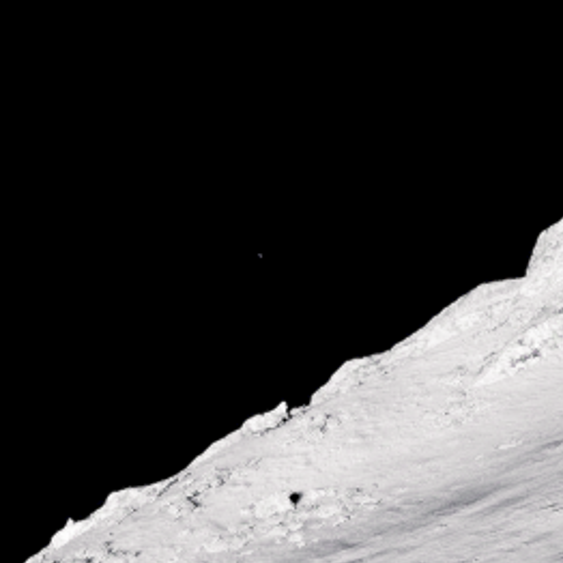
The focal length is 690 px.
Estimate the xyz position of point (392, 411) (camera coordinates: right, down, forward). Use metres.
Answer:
(8.03, 10.28, 53.80)

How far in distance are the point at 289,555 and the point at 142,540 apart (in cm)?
1471

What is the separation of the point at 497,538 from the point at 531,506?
2.79 meters

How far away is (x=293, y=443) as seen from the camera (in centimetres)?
5461

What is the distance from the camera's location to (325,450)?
5088 centimetres

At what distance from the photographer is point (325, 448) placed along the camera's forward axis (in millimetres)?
51323

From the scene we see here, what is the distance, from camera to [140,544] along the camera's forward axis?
44578mm

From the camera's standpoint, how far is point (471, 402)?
49209 millimetres

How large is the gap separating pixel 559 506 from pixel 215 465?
118ft

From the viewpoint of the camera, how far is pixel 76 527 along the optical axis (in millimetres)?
62138

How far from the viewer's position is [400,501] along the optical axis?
3738 centimetres

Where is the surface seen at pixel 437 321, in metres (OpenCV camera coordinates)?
(15.70, 5.27, 78.76)

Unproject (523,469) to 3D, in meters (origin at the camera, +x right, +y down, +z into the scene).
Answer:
(10.94, 9.08, 33.71)

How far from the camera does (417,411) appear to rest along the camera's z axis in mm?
51884

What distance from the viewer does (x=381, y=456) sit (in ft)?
152
